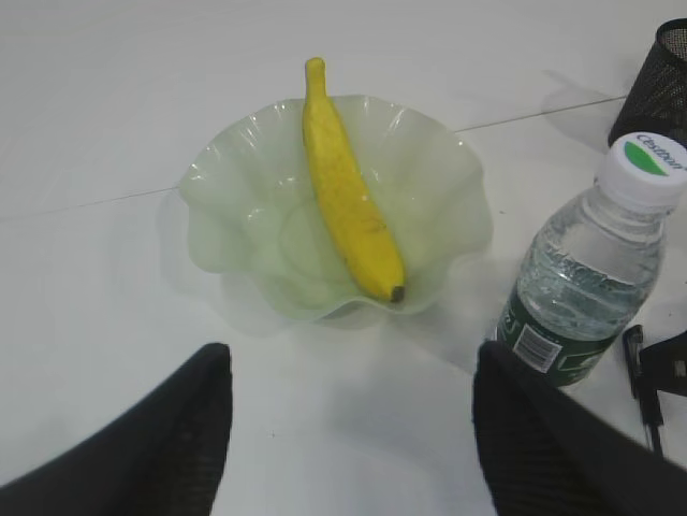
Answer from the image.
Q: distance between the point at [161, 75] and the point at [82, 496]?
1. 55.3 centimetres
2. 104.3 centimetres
1
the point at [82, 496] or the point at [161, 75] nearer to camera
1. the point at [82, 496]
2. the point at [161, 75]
1
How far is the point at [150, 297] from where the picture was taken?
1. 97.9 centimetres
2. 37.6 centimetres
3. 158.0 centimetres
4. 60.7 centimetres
2
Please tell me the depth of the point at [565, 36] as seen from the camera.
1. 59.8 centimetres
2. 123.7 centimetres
1
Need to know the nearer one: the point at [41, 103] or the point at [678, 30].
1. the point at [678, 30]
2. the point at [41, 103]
1
